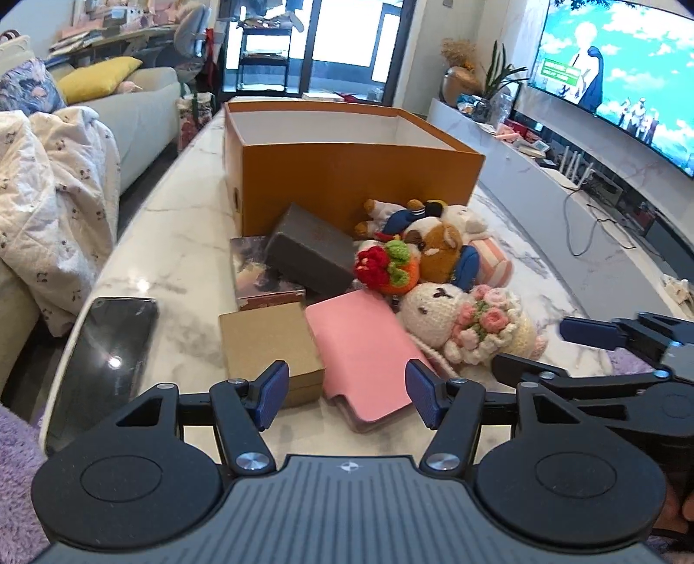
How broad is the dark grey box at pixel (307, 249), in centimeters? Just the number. 8
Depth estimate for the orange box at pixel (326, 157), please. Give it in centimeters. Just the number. 29
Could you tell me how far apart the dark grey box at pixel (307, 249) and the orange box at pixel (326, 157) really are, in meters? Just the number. 0.10
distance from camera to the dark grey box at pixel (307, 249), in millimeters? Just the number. 257
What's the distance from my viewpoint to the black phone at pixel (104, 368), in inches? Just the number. 8
